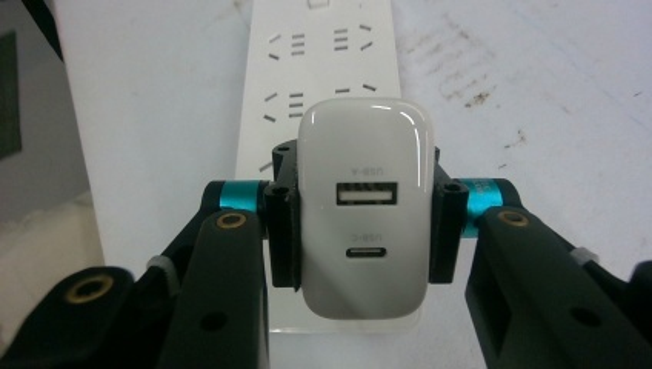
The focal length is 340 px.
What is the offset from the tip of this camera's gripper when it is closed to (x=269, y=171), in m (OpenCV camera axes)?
(-0.037, -0.013, 0.055)

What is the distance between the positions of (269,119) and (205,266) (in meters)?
0.13

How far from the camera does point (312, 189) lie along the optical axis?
0.09m

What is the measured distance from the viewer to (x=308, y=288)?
92 millimetres

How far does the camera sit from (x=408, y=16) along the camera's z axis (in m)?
0.23

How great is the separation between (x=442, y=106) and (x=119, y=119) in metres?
0.22

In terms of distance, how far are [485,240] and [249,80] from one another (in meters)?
0.16

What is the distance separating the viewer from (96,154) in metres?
0.22

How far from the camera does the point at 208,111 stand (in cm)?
22.3

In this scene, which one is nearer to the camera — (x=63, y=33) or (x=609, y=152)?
(x=609, y=152)

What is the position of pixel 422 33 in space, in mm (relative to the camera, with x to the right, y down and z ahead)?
(64, -100, 222)

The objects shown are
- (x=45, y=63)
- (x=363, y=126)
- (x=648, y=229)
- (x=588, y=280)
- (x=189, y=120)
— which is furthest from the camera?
(x=45, y=63)

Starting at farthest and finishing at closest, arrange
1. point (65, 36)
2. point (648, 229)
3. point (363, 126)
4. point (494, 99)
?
point (65, 36) > point (494, 99) > point (648, 229) > point (363, 126)

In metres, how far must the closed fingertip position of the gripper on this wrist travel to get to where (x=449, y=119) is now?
0.12

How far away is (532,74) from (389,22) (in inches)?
3.63

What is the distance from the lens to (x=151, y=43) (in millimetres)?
255

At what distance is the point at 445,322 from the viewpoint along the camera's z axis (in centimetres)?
15.9

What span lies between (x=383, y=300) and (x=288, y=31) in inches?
6.60

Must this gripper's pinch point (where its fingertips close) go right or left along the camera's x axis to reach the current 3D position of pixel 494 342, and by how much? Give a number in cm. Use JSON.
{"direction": "right", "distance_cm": 2.6}

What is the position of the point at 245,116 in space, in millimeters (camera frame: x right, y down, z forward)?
(-44, -37, 181)

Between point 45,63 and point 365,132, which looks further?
point 45,63

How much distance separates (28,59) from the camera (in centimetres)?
110.8

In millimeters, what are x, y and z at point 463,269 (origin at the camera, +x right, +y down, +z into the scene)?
(68, 43, 166)

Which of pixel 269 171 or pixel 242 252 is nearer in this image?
pixel 242 252

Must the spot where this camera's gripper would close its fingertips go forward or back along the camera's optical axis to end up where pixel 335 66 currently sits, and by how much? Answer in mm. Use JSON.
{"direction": "forward", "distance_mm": 72}

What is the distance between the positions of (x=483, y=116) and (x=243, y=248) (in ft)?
0.57

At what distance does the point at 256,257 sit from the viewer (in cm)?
6.4
